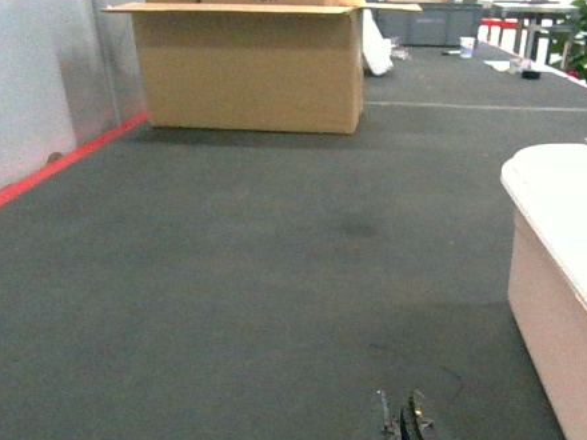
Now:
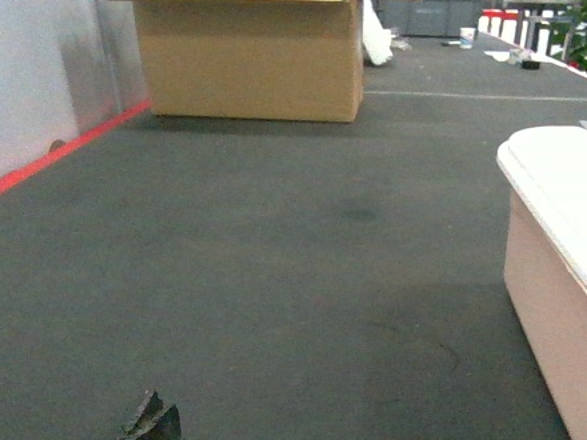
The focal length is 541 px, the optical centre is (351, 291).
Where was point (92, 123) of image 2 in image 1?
[90, 135]
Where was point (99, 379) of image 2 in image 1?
[91, 405]
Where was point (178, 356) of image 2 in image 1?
[173, 381]
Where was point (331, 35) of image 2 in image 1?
[331, 47]
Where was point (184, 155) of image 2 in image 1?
[183, 168]
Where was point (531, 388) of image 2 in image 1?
[538, 415]
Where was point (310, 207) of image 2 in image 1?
[309, 222]
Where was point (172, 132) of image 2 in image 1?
[171, 144]
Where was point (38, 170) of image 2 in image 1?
[34, 183]
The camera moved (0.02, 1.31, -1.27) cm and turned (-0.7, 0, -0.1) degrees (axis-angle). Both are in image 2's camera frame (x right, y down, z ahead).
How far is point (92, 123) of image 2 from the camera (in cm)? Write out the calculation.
In image 1: (90, 135)
Lens distortion: small
Without the rotation = (90, 135) rotated by (0.7, 0, 0.1) degrees = (89, 127)
Shift in y = 127 − 123 = 4 px, too small to triangulate
Depth by eye ≈ 113.1 cm
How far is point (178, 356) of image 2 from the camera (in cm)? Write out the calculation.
In image 1: (173, 381)
Lens distortion: small
Without the rotation = (173, 381) rotated by (0.7, 0, 0.1) degrees = (173, 374)
Shift in y = 374 − 356 = 18 px
Pixels from centre = 374 − 291 = 83 px
Depth = (focal length × move down − pixels from centre × move ahead) / shift = (541 × 1.31 − 83 × (-1.27)) / 18 = (708.71 − (-105.41)) / 18 = 814.12 / 18 = 45.2 cm
